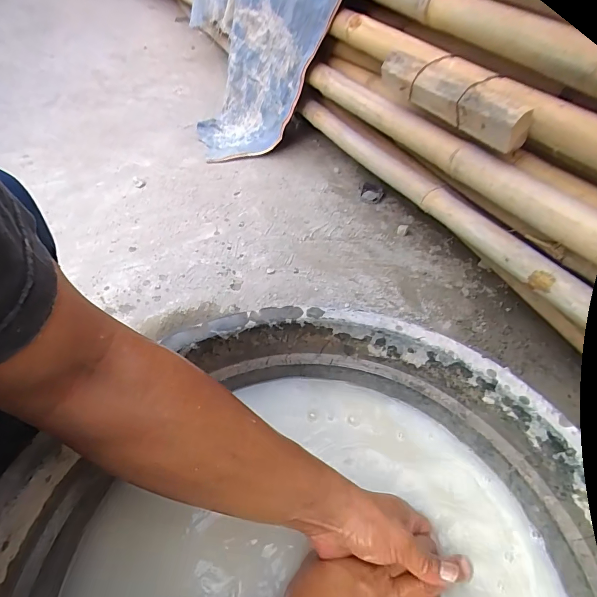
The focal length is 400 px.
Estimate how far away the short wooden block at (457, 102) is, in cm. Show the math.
Opposite edges: (387, 57), (527, 137)
True size: about 25.5 cm
Size in the image = sqrt((527 - 387)^2 + (137 - 57)^2) = 161 px
Distance = focal length * true size / size in the image = 400 * 25.5 / 161 = 63.4 cm
